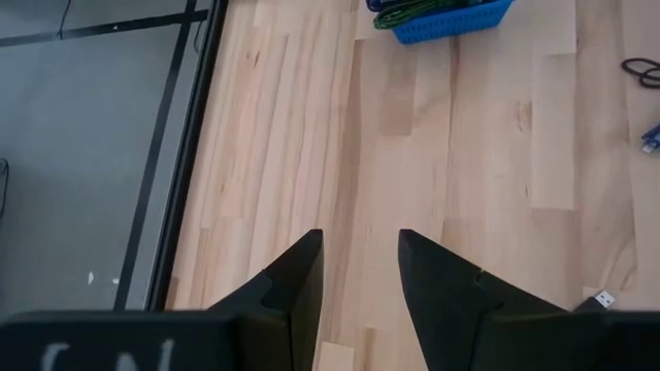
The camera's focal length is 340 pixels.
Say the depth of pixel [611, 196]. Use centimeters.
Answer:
34.8 centimeters, roughly.
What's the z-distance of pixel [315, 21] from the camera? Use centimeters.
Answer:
Somewhere near 52.0 centimeters.
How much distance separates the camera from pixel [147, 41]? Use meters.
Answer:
It's about 1.910 meters away.
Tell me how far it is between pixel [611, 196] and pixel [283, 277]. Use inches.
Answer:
My estimate is 16.2 inches.
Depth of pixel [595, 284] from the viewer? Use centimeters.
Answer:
Its depth is about 33.5 centimeters.
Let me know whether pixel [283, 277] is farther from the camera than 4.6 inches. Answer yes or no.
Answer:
no
